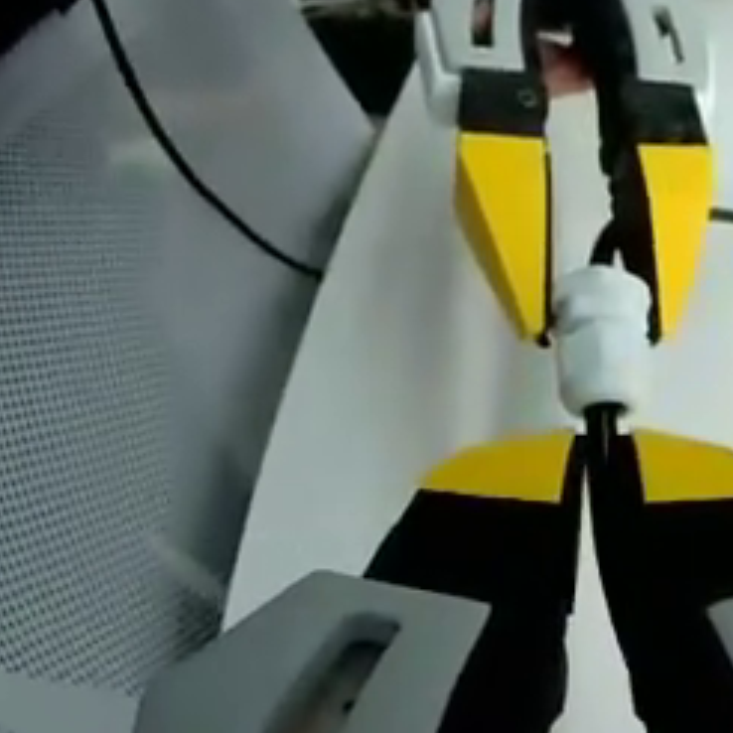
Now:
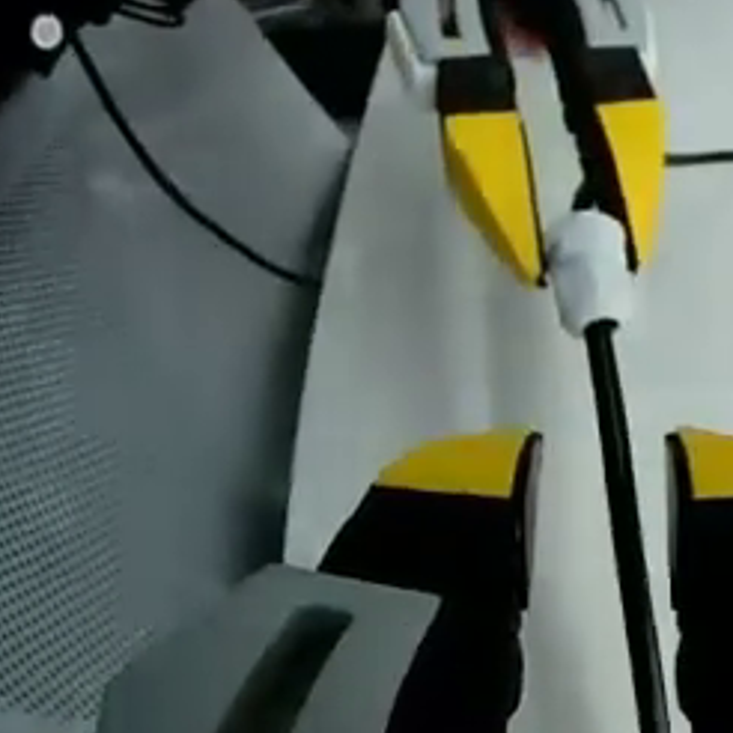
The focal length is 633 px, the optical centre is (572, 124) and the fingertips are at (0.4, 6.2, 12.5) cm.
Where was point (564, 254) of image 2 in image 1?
[573, 314]
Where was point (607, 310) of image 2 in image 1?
[614, 388]
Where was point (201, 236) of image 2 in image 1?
[202, 208]
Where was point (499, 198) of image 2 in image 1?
[507, 235]
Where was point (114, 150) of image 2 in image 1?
[122, 108]
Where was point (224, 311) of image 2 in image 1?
[220, 286]
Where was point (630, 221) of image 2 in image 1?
[657, 283]
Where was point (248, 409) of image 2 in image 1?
[235, 386]
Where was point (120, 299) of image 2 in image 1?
[106, 260]
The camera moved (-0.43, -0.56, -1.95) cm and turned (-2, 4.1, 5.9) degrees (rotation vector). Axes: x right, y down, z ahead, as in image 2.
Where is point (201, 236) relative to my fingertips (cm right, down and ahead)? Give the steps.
Same point in image 1: (202, 208)
Lens distortion: too large to triangulate
Depth ≈ 26.1 cm
Right of the camera ≈ -17.7 cm
Down from the camera ≈ 5.3 cm
From the fingertips = (right, down, depth) − fingertips = (-17.7, 5.3, 26.1) − (0.4, 6.2, 12.5) = (-18.1, -0.9, 13.6) cm
Would the fingertips close on that exact spot? no
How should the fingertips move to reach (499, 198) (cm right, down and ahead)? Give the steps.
Same point in image 1: (507, 235)
Lens distortion: small
Corrected for the turn = (507, 235) rotated by (2, -4.1, -5.9) degrees = (472, 222)
Disparity in x = 472 − 499 = -27 px
Pixels from centre = 472 − 572 = -100 px
Depth = (focal length × move right − pixels from centre × move ahead) / disparity = (633 × (-0.43) − (-100) × (-1.95)) / (-27) = (-272.19 − 195) / (-27) = -467.19 / (-27) = 17.3 cm
Right of the camera = (x − centre x) × depth / focal length = (499 − 572) × 17.3 / 633 = -2.0 cm
Down from the camera = (y − centre y) × depth / focal length = (198 − 124) × 17.3 / 633 = 2.0 cm
From the fingertips = (right, down, depth) − fingertips = (-2.0, 2.0, 17.3) − (0.4, 6.2, 12.5) = (-2.4, -4.2, 4.8) cm
Would the fingertips close on that exact spot? no
